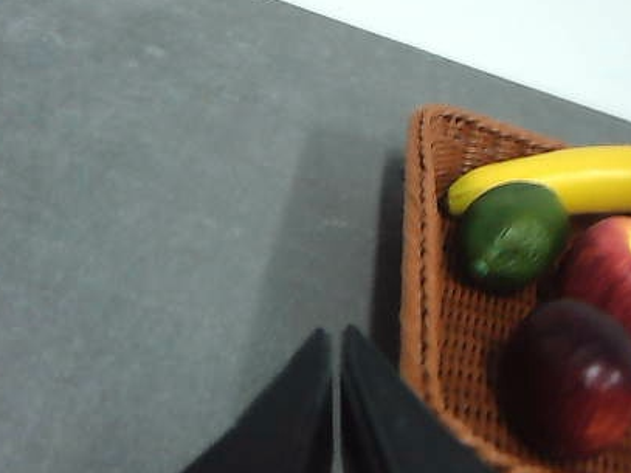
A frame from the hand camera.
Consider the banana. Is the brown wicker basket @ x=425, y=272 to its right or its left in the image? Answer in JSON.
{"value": "left"}
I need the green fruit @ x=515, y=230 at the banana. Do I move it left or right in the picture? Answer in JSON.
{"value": "right"}
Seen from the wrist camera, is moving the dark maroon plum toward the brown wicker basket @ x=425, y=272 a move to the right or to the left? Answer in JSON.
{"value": "left"}
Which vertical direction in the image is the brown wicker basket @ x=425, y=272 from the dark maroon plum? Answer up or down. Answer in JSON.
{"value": "up"}
